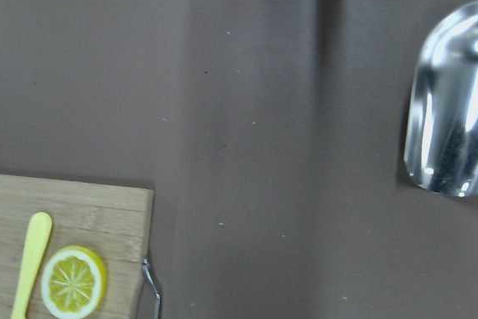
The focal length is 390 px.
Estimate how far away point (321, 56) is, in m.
0.349
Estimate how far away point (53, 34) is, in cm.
41.2
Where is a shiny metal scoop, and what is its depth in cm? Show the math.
Pixel: (442, 153)
Edge pixels: (442, 20), (442, 193)
Apparent size = 193 − 20 = 173 px
True size ≈ 13.2 cm
Depth = focal length × true size / apparent size = 390 × 13.2 / 173 = 29.8 cm
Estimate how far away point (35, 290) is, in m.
0.355
